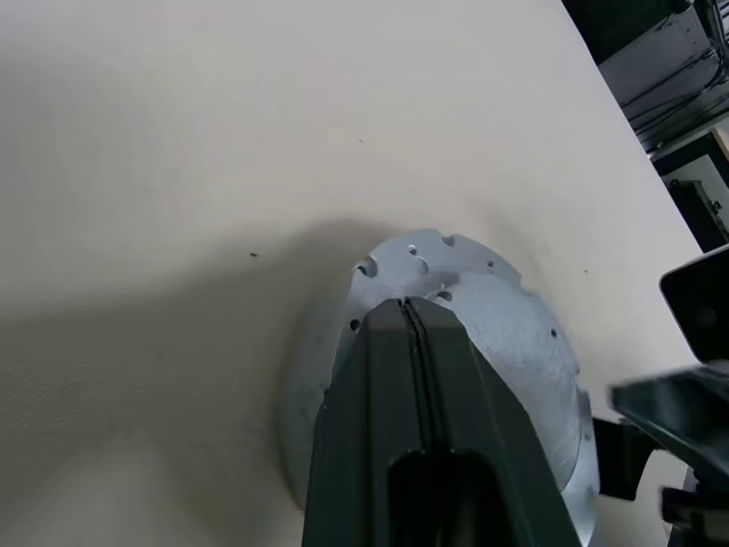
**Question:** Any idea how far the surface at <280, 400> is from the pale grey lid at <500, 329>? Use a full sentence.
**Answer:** Measured point to point, the surface at <280, 400> and the pale grey lid at <500, 329> are 62 mm apart.

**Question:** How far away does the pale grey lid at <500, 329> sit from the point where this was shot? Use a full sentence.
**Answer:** The scene depth at the pale grey lid at <500, 329> is 125 mm.

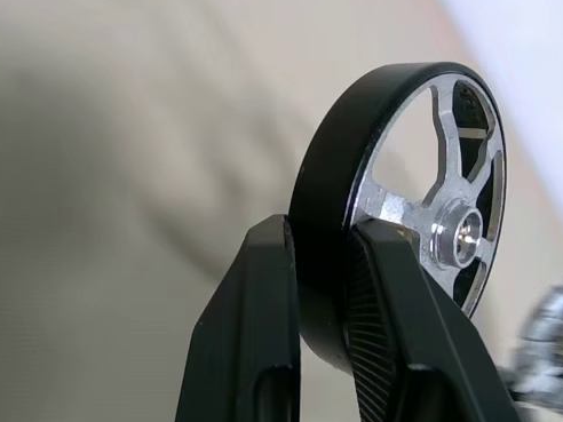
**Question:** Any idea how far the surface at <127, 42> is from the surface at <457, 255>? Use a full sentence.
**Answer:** Measured point to point, the surface at <127, 42> and the surface at <457, 255> are 125 mm apart.

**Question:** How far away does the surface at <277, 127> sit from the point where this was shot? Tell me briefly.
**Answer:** The scene depth at the surface at <277, 127> is 204 mm.

